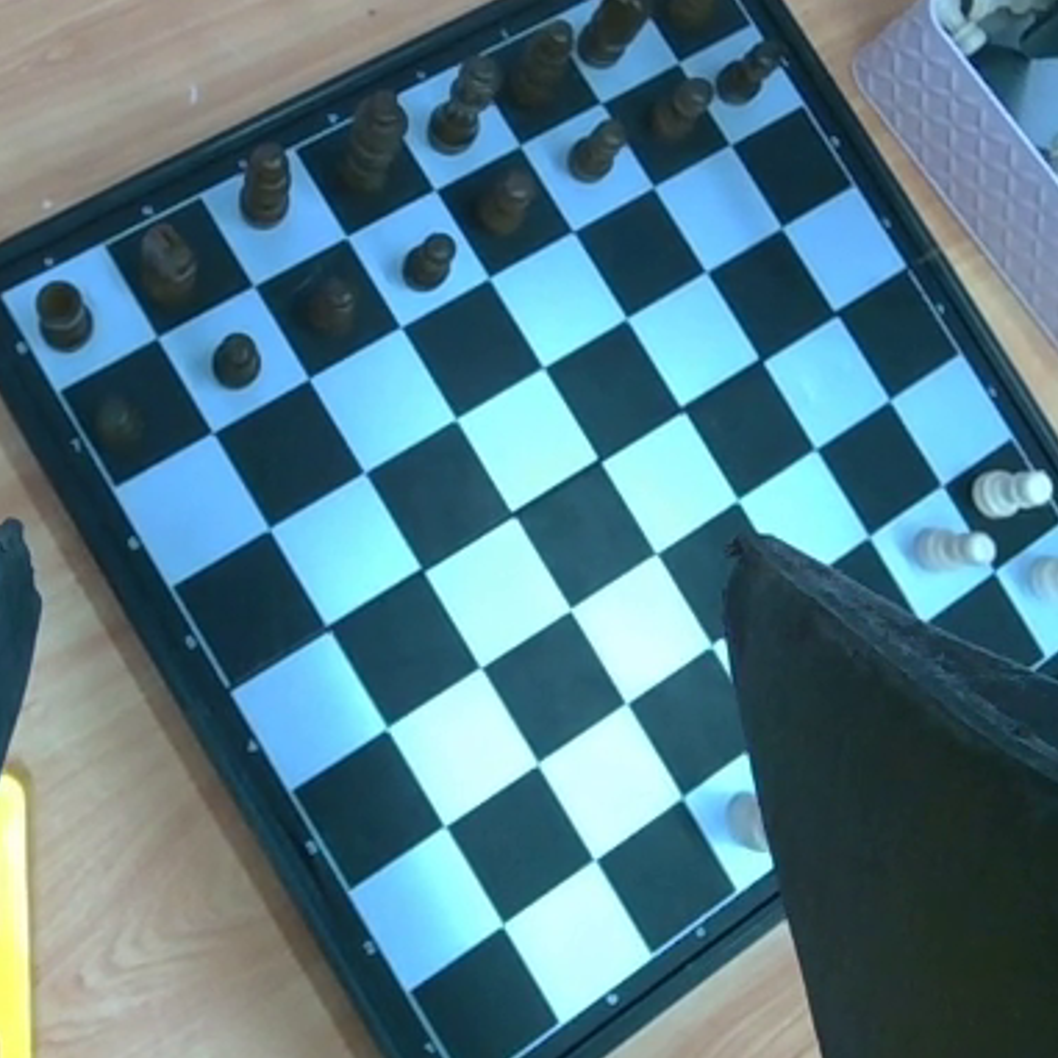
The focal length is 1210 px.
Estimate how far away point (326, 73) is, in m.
0.434
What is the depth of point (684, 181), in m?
0.428
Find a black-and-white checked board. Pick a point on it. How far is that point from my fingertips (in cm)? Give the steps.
Where the fingertips would meet: pixel (379, 555), depth ~ 14.9 cm
Black-and-white checked board: pixel (415, 529), depth ~ 38.9 cm
Ahead = object depth - fingertip depth = 38.9 - 14.9 = 24.0 cm
Right of the fingertips ~ 0.9 cm
Down from the fingertips ~ 2.0 cm
Total distance = sqrt(ahead**2 + right**2 + down**2) = sqrt(24.0**2 + 0.9**2 + 2.0**2) = 24.1 cm
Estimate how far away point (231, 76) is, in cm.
42.7
